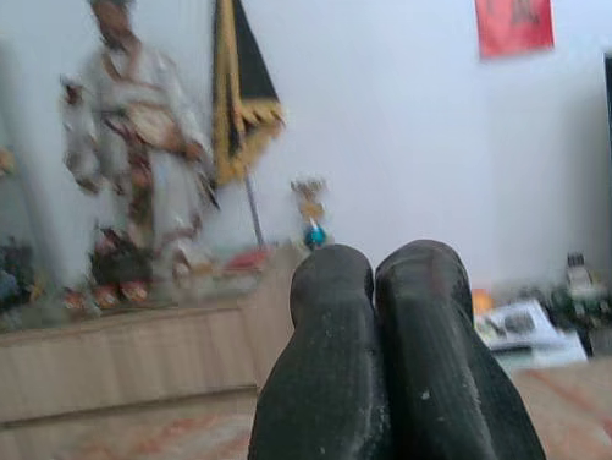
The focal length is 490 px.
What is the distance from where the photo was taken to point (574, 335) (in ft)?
3.586

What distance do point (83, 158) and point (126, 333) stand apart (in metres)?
0.649

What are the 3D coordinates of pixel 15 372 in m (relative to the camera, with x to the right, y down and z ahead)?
(-0.527, 0.260, 0.916)

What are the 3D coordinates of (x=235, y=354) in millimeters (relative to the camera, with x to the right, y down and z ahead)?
(-123, 218, 867)

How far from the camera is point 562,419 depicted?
1.693 ft

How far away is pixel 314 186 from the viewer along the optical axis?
1340 mm

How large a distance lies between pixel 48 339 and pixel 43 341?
1.1 cm

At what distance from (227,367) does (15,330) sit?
0.389 metres

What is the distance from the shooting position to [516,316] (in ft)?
3.926

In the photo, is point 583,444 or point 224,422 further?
point 224,422

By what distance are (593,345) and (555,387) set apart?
21.99 inches

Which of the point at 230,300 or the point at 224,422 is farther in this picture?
the point at 230,300

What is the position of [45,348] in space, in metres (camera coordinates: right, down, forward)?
(-0.465, 0.212, 0.902)

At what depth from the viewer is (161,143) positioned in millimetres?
1259

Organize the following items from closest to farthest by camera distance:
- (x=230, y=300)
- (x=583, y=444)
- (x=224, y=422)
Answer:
(x=583, y=444)
(x=224, y=422)
(x=230, y=300)

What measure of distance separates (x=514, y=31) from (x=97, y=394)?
1281mm

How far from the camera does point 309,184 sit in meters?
1.340

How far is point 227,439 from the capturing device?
2.020 ft

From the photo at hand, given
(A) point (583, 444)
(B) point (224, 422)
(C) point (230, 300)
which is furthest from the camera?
(C) point (230, 300)

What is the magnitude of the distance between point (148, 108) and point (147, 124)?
4.1 cm

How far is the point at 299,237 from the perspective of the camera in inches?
54.61

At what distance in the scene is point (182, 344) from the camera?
2.871 feet
